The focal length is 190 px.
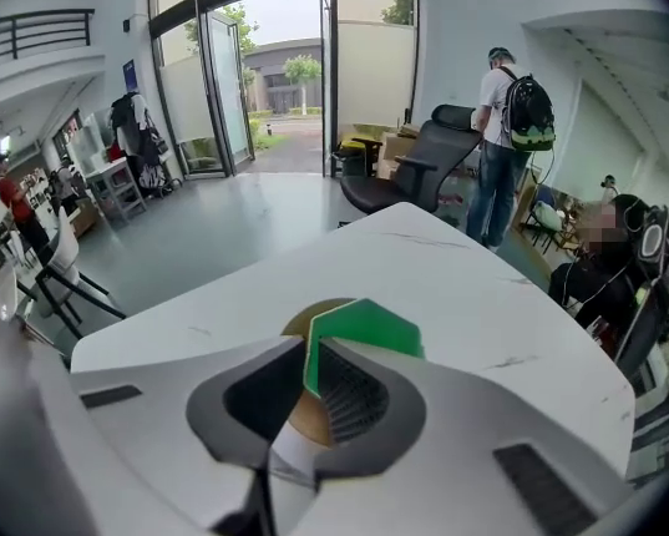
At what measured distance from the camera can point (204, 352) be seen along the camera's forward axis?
0.176 metres

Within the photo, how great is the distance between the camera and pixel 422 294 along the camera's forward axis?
0.823 ft

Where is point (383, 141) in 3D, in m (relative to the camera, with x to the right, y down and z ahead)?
(0.532, -1.290, 1.676)

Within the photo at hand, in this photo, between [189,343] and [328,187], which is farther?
[328,187]

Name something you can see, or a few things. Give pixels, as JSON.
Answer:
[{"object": "tan dish", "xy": [314, 312]}, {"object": "green dish", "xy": [365, 333]}]

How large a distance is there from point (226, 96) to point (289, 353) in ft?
10.597

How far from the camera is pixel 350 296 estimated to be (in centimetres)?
24.4

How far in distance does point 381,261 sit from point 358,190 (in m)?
0.962

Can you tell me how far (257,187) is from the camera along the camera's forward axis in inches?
84.38

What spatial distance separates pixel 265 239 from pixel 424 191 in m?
1.246

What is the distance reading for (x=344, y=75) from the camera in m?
1.487

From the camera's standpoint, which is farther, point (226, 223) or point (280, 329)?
point (226, 223)

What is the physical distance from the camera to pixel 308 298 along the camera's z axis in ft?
0.777

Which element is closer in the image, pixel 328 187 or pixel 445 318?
pixel 445 318

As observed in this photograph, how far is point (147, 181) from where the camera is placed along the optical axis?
176.6 centimetres

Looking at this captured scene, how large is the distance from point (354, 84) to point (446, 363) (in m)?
2.573

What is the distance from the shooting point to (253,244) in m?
1.446

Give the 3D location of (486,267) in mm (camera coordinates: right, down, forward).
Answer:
(269, 5, 291)
